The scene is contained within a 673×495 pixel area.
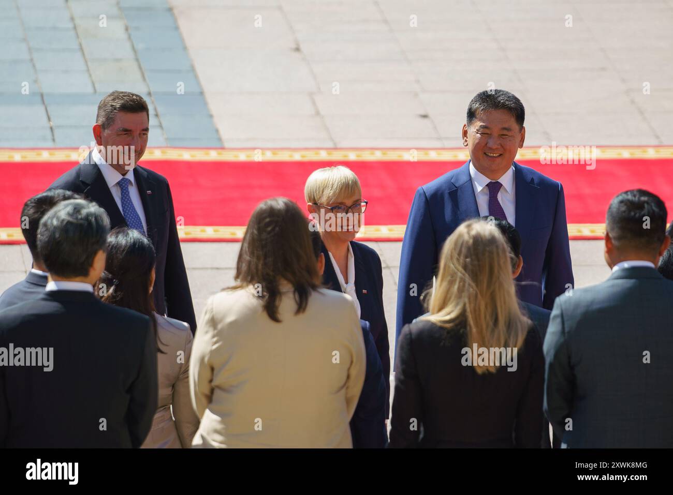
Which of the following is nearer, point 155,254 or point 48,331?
point 48,331

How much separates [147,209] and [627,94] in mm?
16213

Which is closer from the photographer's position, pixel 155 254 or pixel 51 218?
pixel 51 218

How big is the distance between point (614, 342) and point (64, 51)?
19791 millimetres

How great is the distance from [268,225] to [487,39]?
21504mm

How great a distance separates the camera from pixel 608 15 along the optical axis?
29.6 metres

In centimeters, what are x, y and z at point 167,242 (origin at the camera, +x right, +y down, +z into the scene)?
(-90, -3, 1012)

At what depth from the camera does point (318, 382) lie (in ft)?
21.9

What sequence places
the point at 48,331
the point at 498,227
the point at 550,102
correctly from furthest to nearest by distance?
the point at 550,102, the point at 498,227, the point at 48,331

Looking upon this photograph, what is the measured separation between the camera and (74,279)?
21.4 ft

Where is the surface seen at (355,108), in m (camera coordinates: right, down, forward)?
(0.24, -1.75, 23.87)

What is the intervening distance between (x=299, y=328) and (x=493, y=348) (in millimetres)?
680

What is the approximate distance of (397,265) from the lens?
16.8 m

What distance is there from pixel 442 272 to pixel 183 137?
1546 cm

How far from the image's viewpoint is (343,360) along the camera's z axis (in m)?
6.80

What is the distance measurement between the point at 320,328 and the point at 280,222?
406 mm

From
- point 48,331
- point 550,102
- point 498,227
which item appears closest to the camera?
point 48,331

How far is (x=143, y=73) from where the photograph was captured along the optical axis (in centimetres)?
2500

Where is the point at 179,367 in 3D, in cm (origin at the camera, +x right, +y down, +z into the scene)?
(-64, 49, 775)

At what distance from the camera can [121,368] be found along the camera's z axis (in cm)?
643

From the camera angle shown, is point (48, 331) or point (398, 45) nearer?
point (48, 331)

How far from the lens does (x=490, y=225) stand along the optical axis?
6801 millimetres

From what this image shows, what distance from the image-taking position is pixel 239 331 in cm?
656
